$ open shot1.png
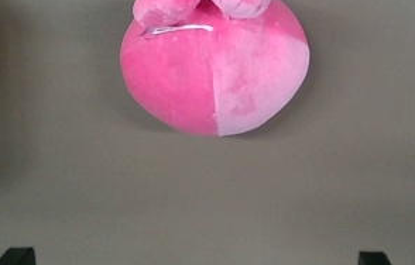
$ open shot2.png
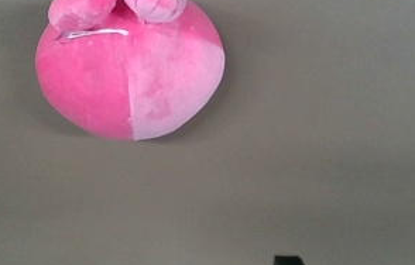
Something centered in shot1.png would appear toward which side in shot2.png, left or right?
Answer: Left
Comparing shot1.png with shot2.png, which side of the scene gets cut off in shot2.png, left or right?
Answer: Left
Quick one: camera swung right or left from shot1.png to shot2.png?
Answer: Right
